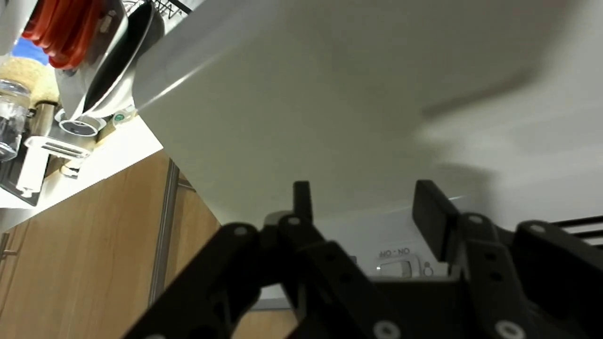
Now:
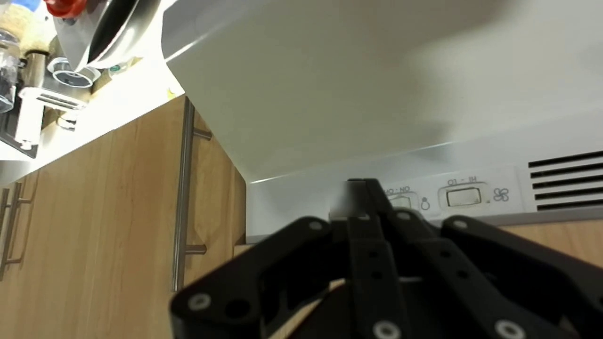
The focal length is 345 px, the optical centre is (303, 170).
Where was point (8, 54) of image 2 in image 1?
[18, 104]
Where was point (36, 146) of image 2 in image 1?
[37, 193]
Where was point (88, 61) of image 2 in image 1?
[83, 111]
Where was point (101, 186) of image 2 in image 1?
[85, 238]
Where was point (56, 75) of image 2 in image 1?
[63, 124]
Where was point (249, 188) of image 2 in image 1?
hidden
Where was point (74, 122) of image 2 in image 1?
[77, 170]
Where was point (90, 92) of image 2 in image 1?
[95, 141]
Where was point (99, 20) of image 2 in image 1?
[96, 71]
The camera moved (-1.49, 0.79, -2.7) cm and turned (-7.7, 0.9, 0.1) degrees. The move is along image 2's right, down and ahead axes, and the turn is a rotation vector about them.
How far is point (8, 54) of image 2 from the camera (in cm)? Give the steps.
Same point in image 1: (18, 104)
Lens distortion: small
With the camera's turn undone = (18, 104) rotated by (7.7, -0.9, -0.1) degrees = (-2, 54)
Shift in x = -2 - 8 = -10 px
Pixels from centre = -2 - 303 = -305 px
Depth = (focal length · move right - pixels from centre · move ahead) / shift = (345 · (-1.49) - (-305) · (-2.7)) / (-10) = (-514.05 - 823.5) / (-10) = -1337.55 / (-10) = 133.8 cm
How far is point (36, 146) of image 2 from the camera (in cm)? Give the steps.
Same point in image 1: (37, 193)
Lens distortion: small
With the camera's turn undone = (37, 193) rotated by (7.7, -0.9, -0.1) degrees = (28, 147)
Shift in x = 28 - 36 = -8 px, too small to triangulate
Depth ≈ 177.7 cm
